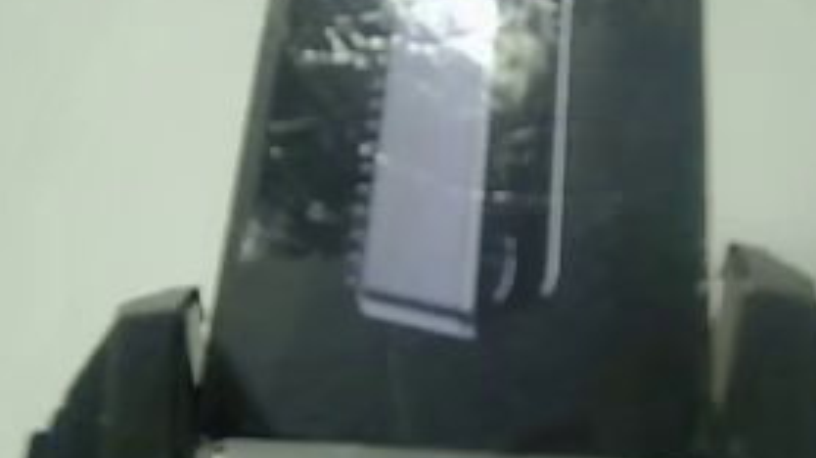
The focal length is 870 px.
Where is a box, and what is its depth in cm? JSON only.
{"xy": [465, 259], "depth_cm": 10.3}
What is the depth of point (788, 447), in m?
0.08
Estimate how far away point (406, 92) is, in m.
0.11
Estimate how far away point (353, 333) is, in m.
0.10
